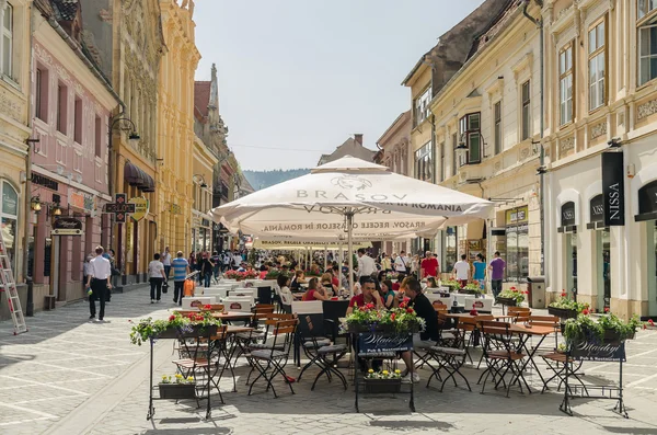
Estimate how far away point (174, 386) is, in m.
7.64
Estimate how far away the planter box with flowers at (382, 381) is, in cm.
808.6
